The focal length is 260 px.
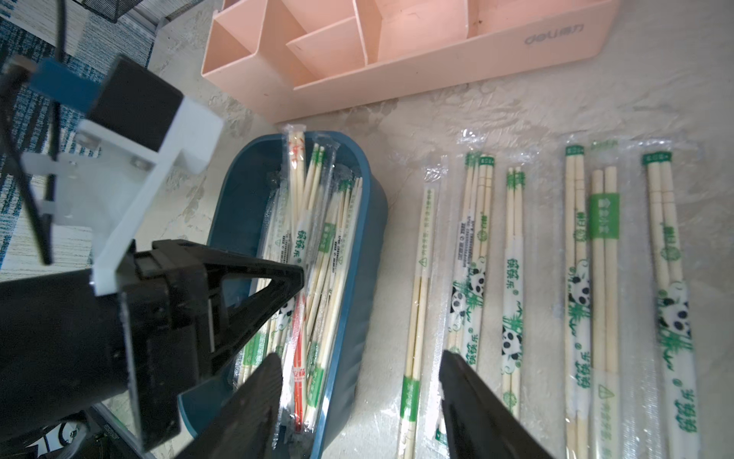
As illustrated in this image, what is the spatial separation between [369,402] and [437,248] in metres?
0.131

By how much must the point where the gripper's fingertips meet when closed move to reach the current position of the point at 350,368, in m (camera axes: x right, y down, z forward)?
(-0.009, 0.047, 0.097)

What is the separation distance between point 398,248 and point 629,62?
0.202 metres

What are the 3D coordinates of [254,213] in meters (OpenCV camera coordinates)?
(-0.117, -0.014, 0.279)

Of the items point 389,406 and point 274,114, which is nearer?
point 389,406

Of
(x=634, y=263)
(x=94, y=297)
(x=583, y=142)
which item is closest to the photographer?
(x=94, y=297)

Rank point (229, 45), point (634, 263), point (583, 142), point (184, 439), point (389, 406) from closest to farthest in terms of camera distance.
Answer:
point (634, 263) < point (583, 142) < point (389, 406) < point (229, 45) < point (184, 439)

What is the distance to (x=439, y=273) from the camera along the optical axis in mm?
206

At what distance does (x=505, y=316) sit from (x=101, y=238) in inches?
8.99

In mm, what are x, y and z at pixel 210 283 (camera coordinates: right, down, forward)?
(-80, 28, 137)

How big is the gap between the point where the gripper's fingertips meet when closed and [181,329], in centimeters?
8.0

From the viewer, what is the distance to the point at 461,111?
225 mm

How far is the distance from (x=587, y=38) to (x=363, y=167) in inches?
6.56

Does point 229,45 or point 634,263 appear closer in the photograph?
point 634,263

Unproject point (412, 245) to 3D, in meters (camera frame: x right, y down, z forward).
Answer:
(0.044, 0.014, 0.223)

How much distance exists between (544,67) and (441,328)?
0.673 ft

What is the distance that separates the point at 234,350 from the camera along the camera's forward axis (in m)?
0.140

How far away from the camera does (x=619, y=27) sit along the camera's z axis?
0.182 metres

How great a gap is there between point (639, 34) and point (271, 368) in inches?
11.48

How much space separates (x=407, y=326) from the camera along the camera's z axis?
0.211 metres

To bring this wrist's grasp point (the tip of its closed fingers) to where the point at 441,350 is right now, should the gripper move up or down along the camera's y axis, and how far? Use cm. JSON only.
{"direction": "down", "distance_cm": 3.6}

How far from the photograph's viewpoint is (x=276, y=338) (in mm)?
247

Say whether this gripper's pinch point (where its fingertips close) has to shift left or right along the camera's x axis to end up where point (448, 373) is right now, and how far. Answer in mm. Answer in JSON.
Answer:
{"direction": "right", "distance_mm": 30}

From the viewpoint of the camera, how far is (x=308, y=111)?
0.295 metres

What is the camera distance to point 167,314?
0.351 ft

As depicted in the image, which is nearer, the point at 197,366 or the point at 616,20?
the point at 197,366

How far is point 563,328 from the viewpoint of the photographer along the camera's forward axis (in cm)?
16.6
